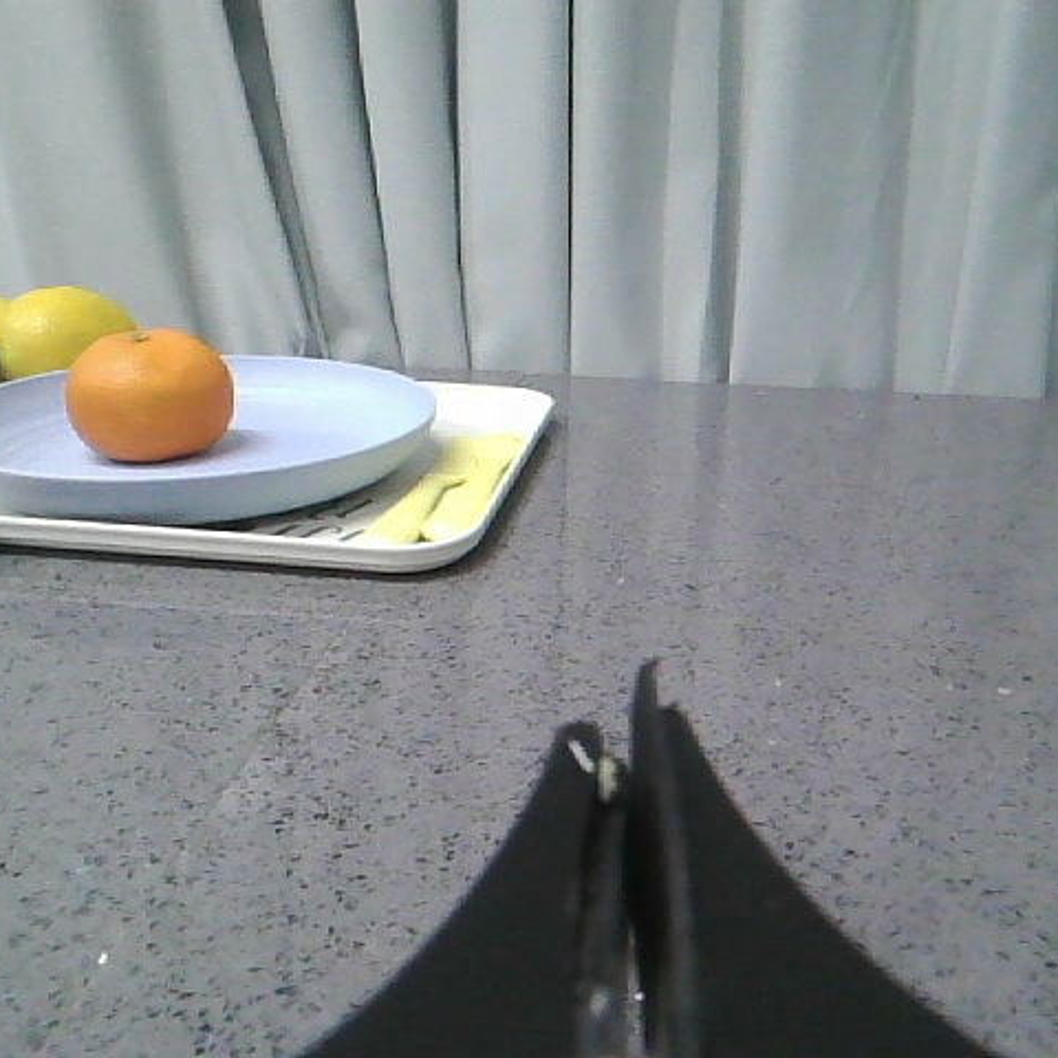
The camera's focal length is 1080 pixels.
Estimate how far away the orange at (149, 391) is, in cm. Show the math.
Physical size: about 6.4 cm
Opposite edges: (149, 329), (149, 461)
Size in the image = 461 - 329 = 132 px
Distance = focal length * physical size / size in the image = 1080 * 6.4 / 132 = 52.4 cm
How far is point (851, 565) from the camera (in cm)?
45.7
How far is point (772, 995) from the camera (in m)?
0.066
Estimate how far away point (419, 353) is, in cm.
78.3
